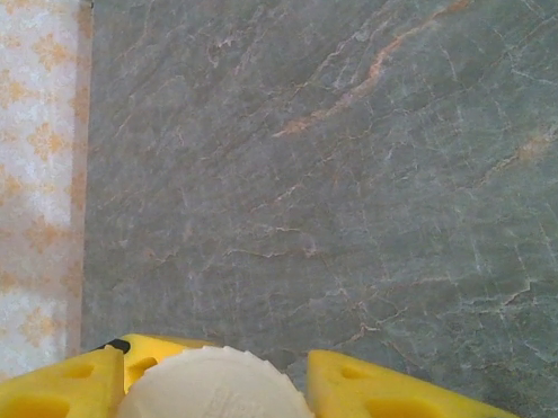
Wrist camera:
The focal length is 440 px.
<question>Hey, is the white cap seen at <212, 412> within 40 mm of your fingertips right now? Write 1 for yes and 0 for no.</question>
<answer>1</answer>
